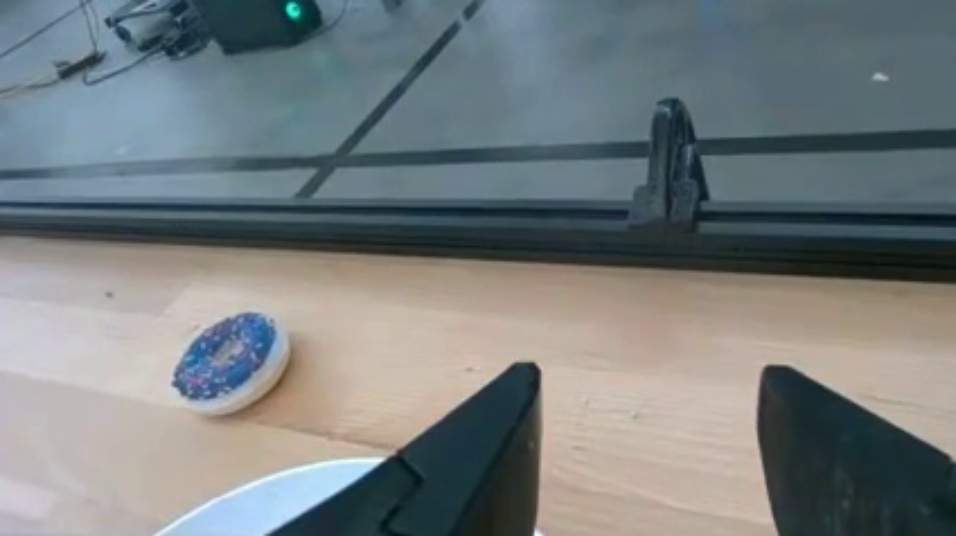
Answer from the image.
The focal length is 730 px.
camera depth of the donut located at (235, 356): 31 cm.
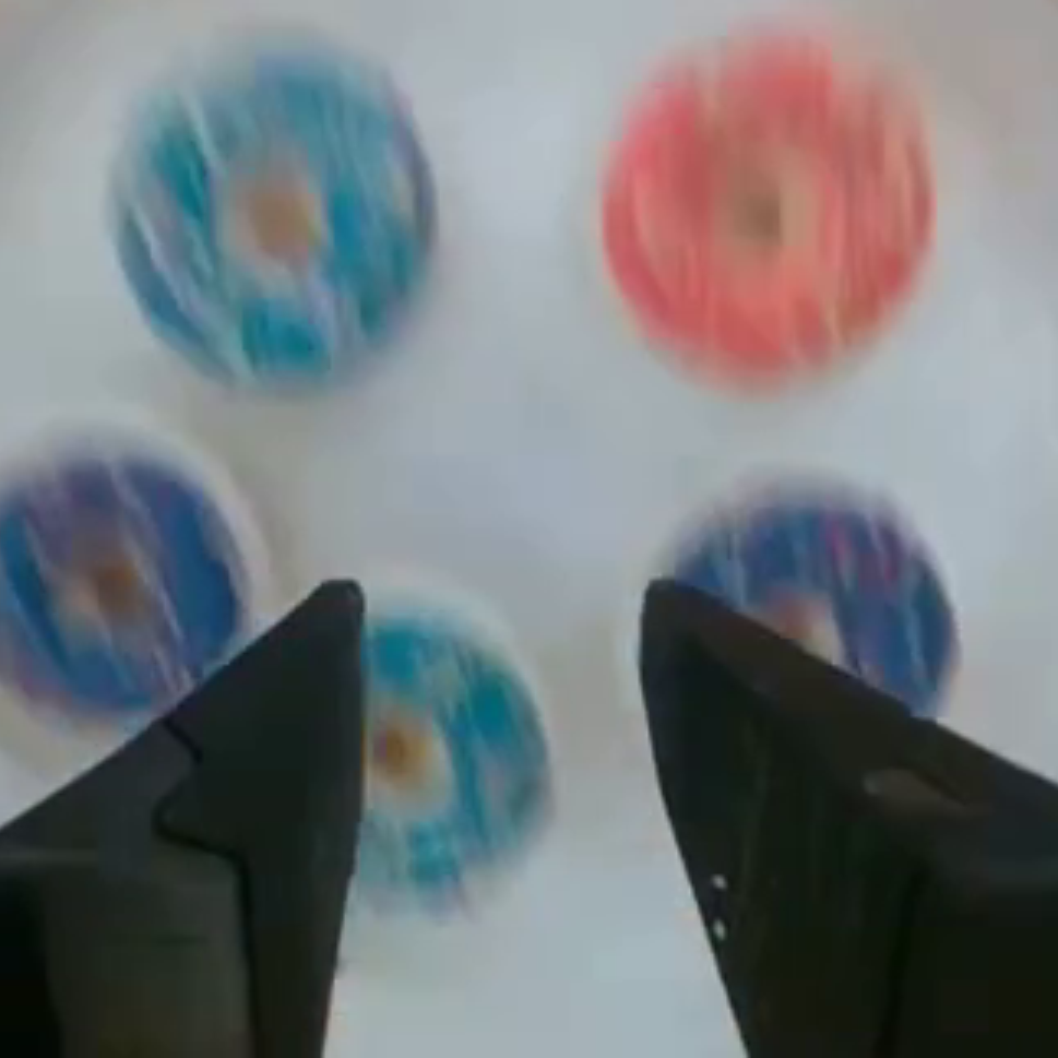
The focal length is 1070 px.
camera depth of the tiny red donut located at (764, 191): 15 cm.
